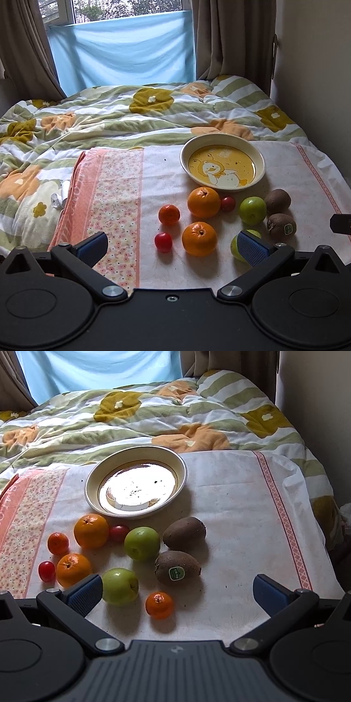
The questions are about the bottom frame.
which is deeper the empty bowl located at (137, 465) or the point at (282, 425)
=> point at (282, 425)
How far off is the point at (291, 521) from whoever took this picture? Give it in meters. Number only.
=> 0.377
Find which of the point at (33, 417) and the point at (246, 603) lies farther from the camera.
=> point at (33, 417)
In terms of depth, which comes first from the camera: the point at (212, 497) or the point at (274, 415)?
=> point at (212, 497)
